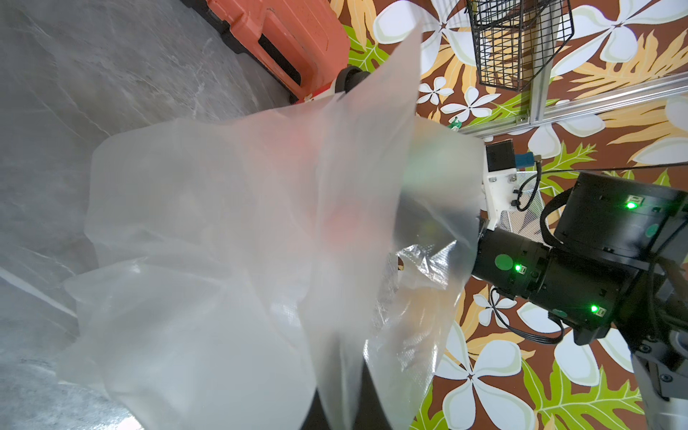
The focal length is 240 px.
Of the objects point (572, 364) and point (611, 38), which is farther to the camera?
point (572, 364)

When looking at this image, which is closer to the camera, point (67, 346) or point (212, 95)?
point (67, 346)

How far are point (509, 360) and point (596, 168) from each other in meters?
0.494

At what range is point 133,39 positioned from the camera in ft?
0.777

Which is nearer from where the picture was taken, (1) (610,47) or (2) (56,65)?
(2) (56,65)

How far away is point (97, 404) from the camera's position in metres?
0.201

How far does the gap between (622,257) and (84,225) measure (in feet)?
1.407

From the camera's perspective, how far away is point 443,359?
2.219 ft

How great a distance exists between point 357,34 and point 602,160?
0.660 metres

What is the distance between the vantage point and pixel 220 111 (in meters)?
0.307

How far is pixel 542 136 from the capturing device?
679 millimetres

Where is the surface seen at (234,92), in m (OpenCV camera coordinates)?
(-0.146, -0.153, 0.326)

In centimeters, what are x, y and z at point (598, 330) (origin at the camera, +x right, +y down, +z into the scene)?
(21.6, 9.3, 20.3)

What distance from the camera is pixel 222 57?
12.37 inches

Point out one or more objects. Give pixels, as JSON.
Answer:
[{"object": "clear bag", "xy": [223, 223]}]

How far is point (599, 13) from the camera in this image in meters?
0.440

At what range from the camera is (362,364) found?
0.246 feet

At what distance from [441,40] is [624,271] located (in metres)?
0.501
